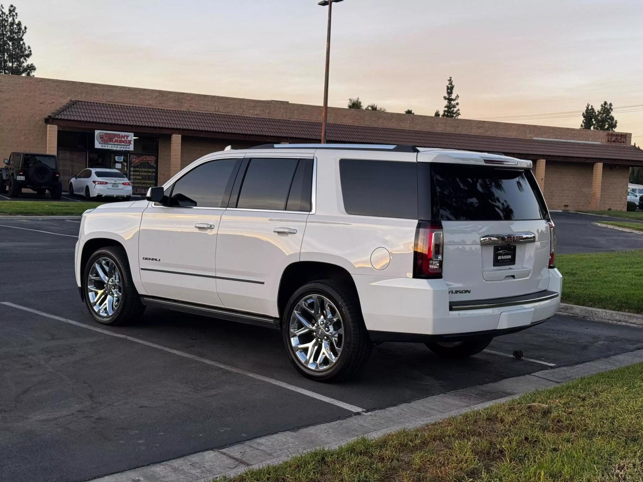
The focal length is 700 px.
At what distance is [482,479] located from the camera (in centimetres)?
373

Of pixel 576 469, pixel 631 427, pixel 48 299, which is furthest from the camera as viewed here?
pixel 48 299

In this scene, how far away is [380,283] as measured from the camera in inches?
219

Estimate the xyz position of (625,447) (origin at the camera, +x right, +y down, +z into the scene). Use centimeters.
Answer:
(180, 123, 412)

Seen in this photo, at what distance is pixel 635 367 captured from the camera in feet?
21.0

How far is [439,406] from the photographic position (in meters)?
5.53

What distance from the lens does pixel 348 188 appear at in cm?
605

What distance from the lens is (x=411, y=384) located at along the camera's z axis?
6.16m

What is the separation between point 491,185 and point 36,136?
33.7 metres

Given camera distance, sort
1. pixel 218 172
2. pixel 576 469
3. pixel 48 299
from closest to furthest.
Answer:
pixel 576 469 → pixel 218 172 → pixel 48 299

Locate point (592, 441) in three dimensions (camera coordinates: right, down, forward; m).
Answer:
(1.65, 1.22, 4.24)

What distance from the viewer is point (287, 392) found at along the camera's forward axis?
5738 millimetres

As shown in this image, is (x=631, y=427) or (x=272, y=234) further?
(x=272, y=234)

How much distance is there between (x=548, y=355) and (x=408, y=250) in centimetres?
287

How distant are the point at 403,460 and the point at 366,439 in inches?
14.3

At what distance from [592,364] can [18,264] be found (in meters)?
9.54

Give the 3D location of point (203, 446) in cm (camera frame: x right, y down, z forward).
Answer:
(-76, 133, 448)

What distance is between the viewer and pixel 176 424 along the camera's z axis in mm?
4867

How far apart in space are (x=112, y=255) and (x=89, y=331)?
875 mm

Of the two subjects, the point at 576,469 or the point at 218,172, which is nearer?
the point at 576,469

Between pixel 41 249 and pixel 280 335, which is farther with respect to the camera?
pixel 41 249

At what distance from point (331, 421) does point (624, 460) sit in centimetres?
201

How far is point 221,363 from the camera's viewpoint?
6547mm
